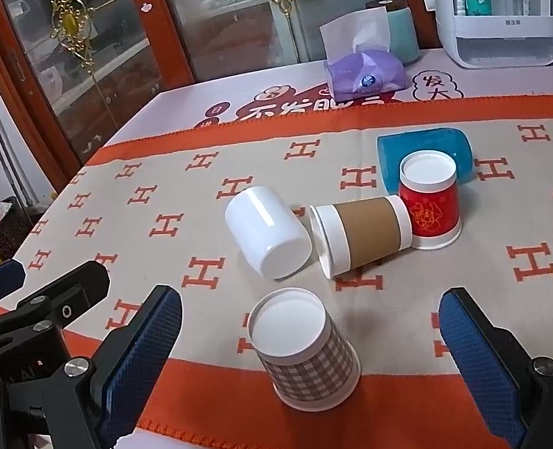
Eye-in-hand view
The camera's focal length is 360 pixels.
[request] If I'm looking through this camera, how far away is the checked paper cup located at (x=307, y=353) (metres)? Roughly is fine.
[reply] 0.21
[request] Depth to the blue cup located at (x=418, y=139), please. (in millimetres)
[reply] 367
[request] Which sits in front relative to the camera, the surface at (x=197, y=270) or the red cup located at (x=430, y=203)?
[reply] red cup located at (x=430, y=203)
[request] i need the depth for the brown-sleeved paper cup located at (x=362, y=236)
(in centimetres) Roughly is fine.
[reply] 31
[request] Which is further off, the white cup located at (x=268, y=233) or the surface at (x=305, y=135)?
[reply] surface at (x=305, y=135)
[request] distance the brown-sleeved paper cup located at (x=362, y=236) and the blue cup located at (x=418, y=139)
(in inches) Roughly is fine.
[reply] 6
